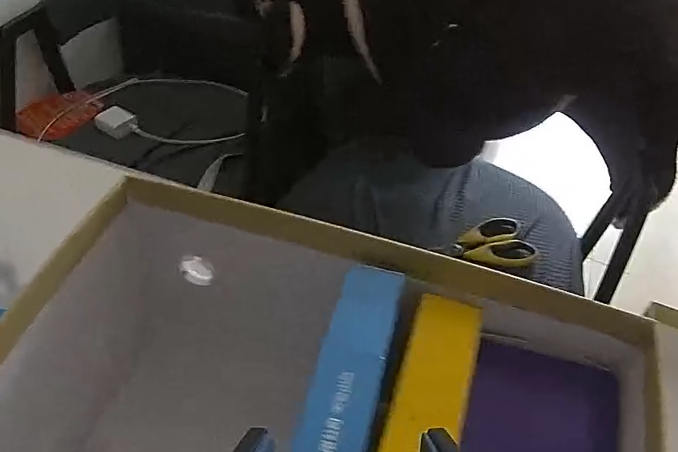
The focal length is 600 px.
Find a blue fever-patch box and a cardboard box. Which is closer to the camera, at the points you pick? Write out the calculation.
Blue fever-patch box: pixel (334, 437), depth ≈ 19.0 cm
Cardboard box: pixel (78, 261), depth ≈ 23.3 cm
Compare the depths: 19.0 < 23.3
Closer to the camera: blue fever-patch box
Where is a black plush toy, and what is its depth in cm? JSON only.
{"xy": [486, 21], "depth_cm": 71.4}
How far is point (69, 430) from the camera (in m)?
0.26
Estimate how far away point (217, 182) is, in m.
0.88
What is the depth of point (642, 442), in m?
0.20
